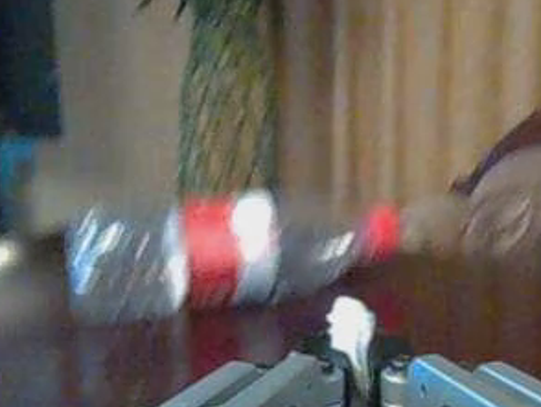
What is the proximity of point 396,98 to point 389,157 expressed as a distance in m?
0.21

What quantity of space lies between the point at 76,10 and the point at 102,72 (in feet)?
0.81

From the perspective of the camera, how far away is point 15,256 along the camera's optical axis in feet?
1.83

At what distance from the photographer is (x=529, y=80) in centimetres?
218.5

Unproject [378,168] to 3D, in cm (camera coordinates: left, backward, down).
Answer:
(-38.8, -255.8, -12.6)

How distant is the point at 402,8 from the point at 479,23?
0.28 m

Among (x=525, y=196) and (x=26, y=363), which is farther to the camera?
(x=525, y=196)

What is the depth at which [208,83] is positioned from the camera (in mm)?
2091

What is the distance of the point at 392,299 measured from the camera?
0.44 meters

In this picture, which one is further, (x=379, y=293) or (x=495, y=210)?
(x=495, y=210)

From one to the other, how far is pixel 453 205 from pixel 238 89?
2.346ft

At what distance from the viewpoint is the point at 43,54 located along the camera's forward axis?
89.64 inches

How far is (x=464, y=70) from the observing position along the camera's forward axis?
2323 mm

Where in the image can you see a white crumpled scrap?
(348, 328)

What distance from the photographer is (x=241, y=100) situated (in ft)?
6.79

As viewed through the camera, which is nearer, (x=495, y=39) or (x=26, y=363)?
(x=26, y=363)

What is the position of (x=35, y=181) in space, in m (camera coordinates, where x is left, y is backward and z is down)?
(0.828, -2.615, -0.080)

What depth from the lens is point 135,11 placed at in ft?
9.18
